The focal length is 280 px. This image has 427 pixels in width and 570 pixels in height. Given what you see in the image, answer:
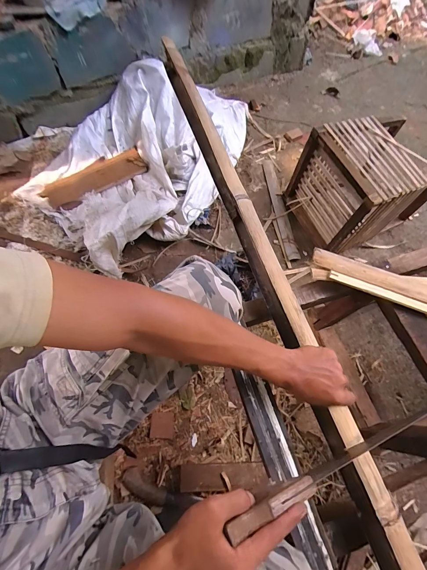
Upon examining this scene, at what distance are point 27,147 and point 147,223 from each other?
0.73 meters

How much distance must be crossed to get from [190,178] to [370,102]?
3.115ft

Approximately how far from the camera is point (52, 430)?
1.269 feet

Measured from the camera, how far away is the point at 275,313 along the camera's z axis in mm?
545

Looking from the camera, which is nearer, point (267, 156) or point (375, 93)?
point (267, 156)

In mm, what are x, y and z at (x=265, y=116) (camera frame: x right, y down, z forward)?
(249, -796, 1334)

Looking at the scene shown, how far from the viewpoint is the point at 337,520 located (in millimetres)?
430

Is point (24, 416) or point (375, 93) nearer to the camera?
point (24, 416)

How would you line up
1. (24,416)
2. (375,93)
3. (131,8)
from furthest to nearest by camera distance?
(375,93), (131,8), (24,416)

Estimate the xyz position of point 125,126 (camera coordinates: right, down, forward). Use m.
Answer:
(-0.349, -0.630, 1.121)

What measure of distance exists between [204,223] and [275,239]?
268mm

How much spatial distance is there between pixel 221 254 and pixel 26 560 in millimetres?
841

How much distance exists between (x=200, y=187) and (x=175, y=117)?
0.999ft

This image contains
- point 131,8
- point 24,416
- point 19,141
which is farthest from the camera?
point 19,141

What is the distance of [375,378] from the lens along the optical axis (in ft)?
2.73

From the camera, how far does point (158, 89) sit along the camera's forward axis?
1.07 m

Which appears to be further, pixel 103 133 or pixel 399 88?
pixel 399 88

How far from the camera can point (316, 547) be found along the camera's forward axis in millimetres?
399

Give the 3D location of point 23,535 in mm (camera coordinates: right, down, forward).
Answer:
(-227, 300, 337)

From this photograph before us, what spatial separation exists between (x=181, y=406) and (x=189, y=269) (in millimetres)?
539

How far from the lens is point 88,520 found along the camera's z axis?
39.2 cm

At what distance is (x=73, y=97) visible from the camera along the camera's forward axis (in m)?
1.14

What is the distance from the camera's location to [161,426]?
0.78 m
